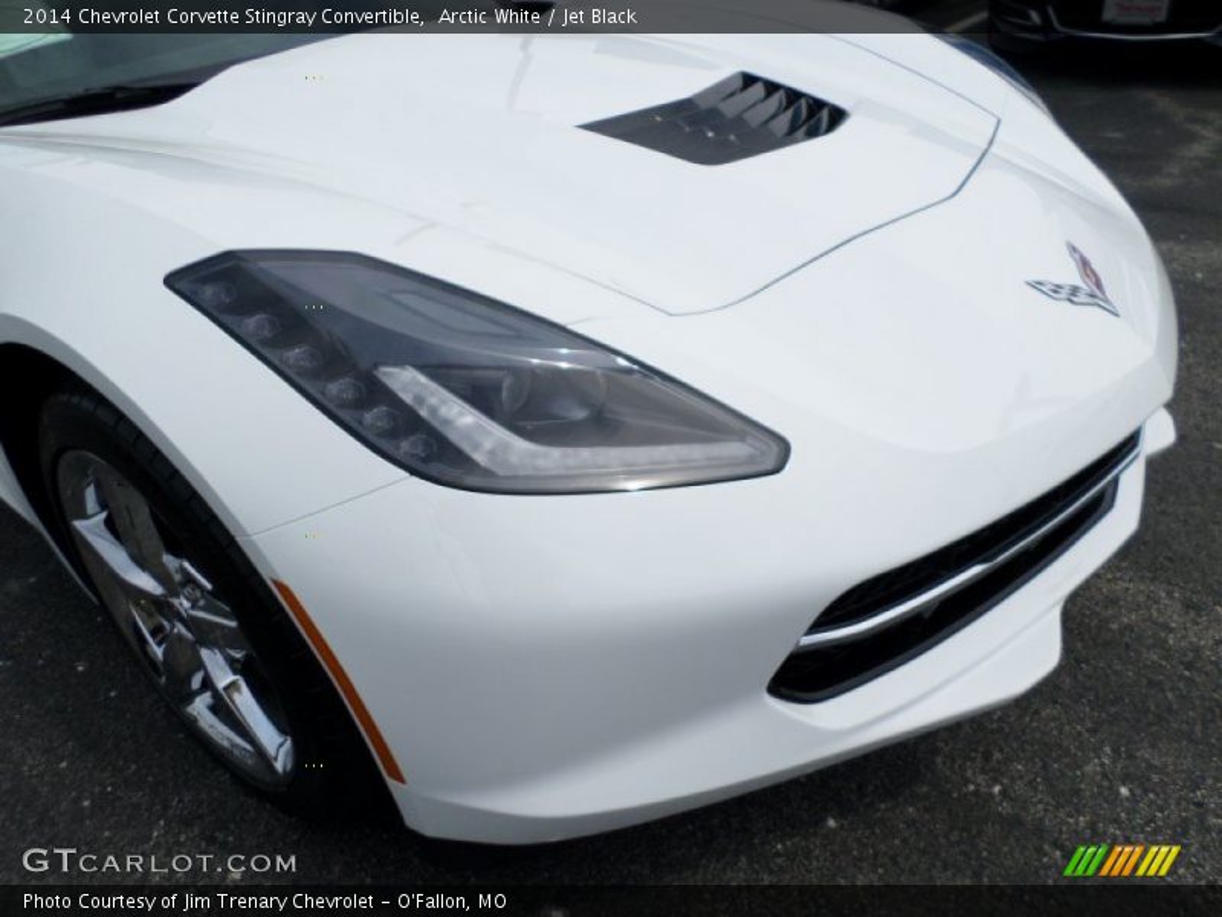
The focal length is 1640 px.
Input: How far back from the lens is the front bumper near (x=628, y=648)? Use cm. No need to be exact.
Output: Approximately 178cm
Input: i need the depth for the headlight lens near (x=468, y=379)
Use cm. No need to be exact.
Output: Approximately 188cm
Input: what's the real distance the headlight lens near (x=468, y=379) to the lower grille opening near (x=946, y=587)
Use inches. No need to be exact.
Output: Approximately 24in
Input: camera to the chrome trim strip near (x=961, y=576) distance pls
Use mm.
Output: Approximately 1964mm
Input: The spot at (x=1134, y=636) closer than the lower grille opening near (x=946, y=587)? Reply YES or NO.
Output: NO
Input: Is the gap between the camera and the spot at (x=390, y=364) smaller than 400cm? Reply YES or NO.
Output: YES
